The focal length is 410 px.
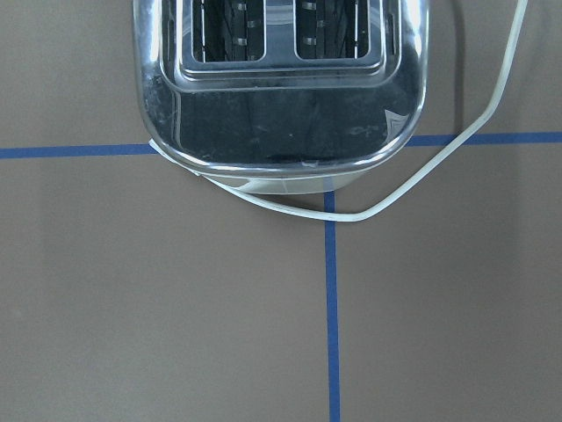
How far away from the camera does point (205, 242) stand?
0.39 m

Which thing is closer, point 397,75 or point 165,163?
point 397,75

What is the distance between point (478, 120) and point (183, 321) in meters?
0.33

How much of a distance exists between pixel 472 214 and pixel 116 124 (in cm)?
35.4

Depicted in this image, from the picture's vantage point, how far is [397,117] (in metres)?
0.20

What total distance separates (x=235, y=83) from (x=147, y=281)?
25.3 centimetres

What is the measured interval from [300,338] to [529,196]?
0.829 ft

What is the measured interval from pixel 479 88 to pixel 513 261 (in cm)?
16.6

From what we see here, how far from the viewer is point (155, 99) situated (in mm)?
211

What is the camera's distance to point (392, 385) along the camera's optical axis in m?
0.38

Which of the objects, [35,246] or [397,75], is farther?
[35,246]

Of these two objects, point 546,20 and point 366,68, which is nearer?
point 366,68

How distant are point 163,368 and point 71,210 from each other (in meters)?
0.18

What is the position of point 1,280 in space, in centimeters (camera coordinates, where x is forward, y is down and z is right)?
(40.2, 6.8, -27.7)

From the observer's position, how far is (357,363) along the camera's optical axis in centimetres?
38.6

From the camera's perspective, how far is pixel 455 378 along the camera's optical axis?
15.03 inches

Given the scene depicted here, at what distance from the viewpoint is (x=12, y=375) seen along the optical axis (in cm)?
40.1

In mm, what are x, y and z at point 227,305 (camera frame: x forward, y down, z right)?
(392, 89, -51)

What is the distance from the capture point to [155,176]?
397 mm

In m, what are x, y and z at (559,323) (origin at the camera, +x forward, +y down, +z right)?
(0.378, 0.104, 0.260)

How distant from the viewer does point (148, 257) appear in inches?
15.61
